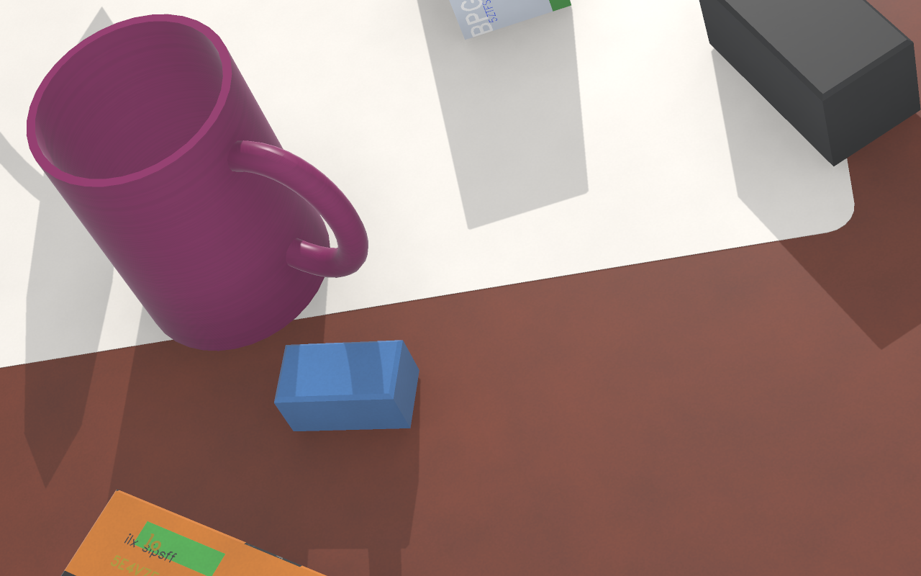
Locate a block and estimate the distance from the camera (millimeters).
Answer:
[347, 386], 590 millimeters

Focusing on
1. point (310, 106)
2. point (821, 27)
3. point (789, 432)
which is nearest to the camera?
point (789, 432)

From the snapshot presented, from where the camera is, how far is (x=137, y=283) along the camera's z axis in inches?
24.24

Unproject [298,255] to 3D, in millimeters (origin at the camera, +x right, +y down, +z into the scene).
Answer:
(-55, -11, 619)

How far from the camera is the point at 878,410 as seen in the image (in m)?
0.559

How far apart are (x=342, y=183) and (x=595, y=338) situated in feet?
0.401

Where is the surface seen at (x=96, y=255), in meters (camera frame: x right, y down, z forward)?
(-0.134, -0.012, 0.681)

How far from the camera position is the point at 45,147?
59.1cm

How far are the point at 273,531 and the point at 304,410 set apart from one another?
0.131 feet

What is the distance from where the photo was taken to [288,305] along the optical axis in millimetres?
633

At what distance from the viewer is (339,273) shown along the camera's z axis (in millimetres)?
609

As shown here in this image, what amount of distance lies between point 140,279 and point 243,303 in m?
0.035

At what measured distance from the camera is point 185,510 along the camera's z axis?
0.607m

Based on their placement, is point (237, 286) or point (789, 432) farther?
point (237, 286)

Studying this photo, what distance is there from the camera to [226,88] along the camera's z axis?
22.57 inches

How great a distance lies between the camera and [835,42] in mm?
595

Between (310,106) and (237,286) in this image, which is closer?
(237,286)

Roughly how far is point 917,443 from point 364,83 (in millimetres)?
256
